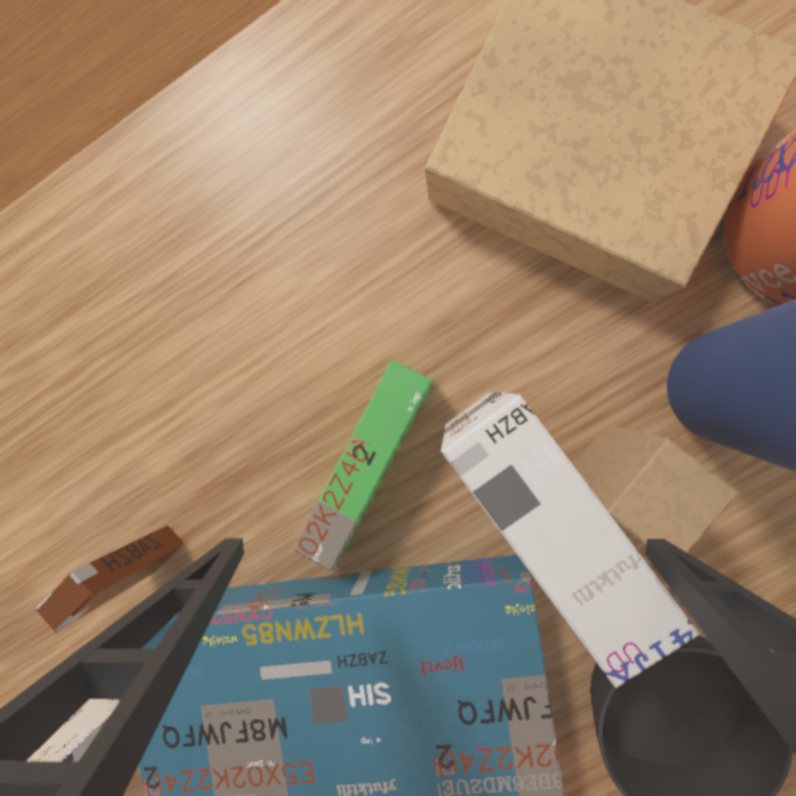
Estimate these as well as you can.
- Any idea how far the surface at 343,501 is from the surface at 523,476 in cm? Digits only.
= 8.8
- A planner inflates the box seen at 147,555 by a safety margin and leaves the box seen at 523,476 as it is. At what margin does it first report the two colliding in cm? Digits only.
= 12.8
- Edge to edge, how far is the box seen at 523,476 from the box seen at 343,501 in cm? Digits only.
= 1.3
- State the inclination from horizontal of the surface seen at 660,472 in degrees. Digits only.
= 0
